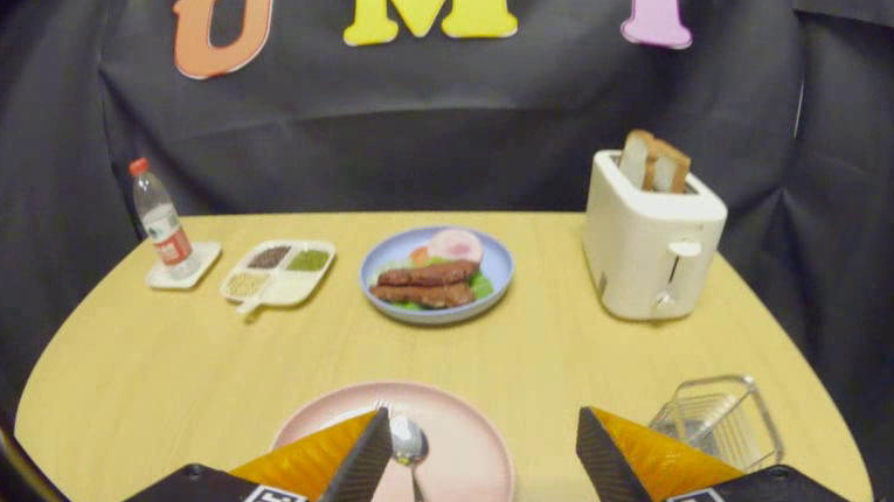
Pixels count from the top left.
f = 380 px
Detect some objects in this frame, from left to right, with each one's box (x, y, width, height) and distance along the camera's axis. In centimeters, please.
1. white divided dish: [220, 239, 117, 75]; 44.8 cm
2. blue plate: [360, 225, 154, 101]; 52.2 cm
3. grilled sausage: [370, 283, 106, 26]; 42.9 cm
4. grilled sausage: [377, 260, 101, 26]; 45.7 cm
5. white toaster: [582, 149, 145, 171]; 37.8 cm
6. bread slice: [619, 130, 39, 60]; 44.5 cm
7. bread slice: [651, 140, 40, 54]; 42.8 cm

